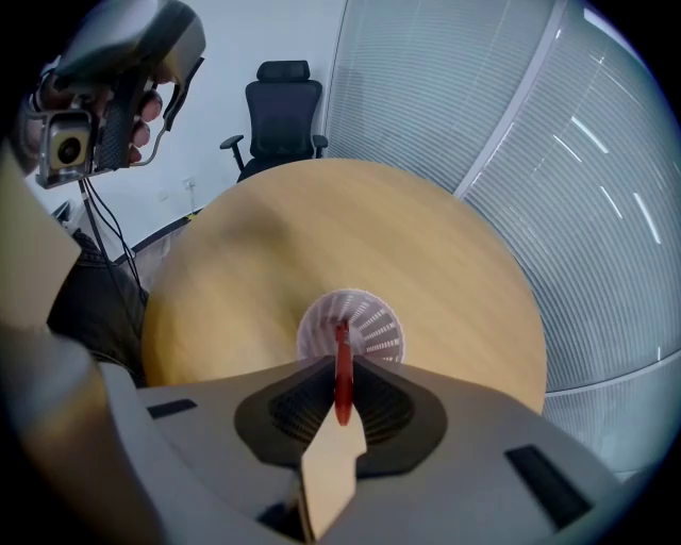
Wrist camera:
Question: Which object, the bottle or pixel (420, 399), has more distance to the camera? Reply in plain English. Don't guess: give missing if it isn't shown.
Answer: missing

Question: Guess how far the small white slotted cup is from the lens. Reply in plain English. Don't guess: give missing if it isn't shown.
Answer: The small white slotted cup sits about 0.159 m away.

